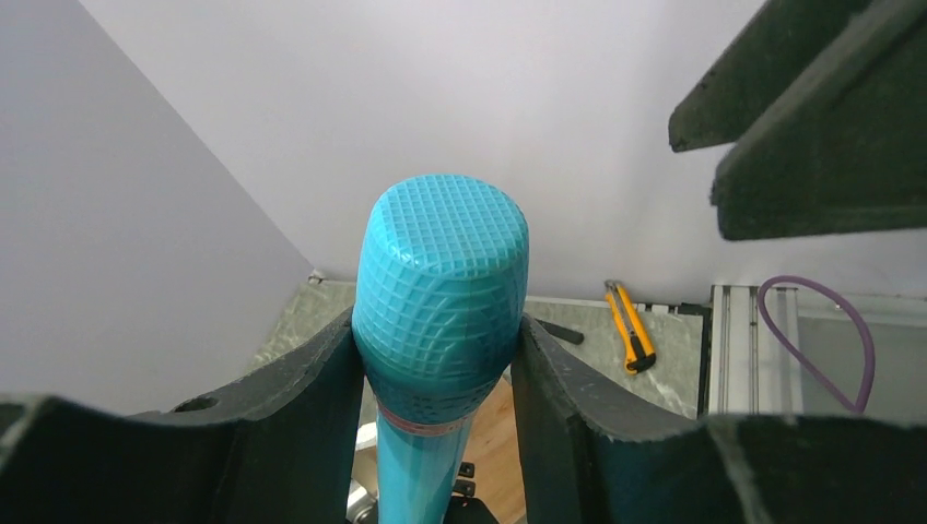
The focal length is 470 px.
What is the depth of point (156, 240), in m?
0.68
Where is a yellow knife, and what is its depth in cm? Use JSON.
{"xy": [633, 326], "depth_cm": 60.1}
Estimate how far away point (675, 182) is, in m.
0.51
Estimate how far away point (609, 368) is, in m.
0.60
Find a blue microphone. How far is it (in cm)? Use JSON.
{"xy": [444, 294], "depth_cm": 9.4}
